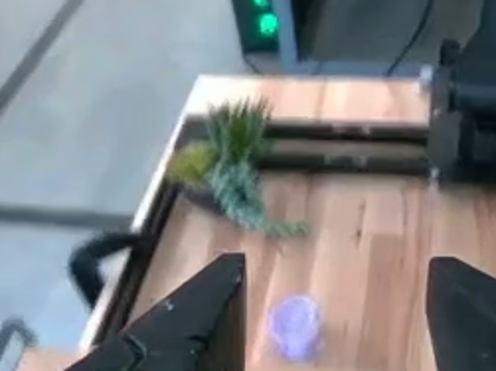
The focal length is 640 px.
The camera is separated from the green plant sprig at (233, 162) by 28.0 inches.
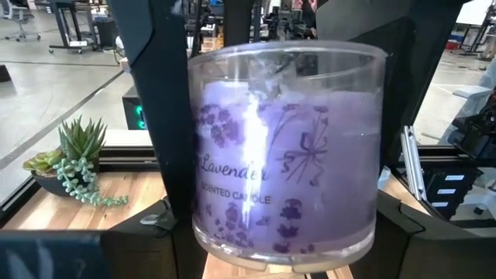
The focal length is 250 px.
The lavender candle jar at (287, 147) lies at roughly 1.9 inches from the camera.
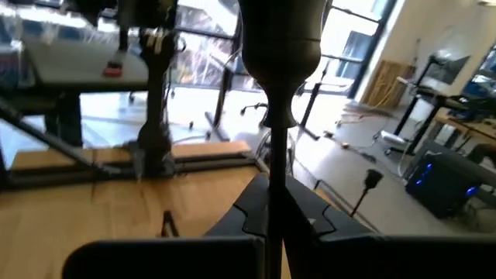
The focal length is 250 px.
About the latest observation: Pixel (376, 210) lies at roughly 94.0 inches from the camera.
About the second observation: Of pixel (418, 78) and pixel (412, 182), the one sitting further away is pixel (412, 182).
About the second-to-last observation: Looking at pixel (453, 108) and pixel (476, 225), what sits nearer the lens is pixel (476, 225).
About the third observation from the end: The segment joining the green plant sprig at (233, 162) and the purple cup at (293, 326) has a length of 7.8 inches.
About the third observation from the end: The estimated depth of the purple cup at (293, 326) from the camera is 23.9 inches.
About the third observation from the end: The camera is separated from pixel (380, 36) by 92.9 inches.
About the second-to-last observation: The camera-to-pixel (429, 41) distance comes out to 2.7 inches.
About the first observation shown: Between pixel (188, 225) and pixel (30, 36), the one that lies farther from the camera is pixel (30, 36).
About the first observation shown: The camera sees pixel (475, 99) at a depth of 25.4 inches.
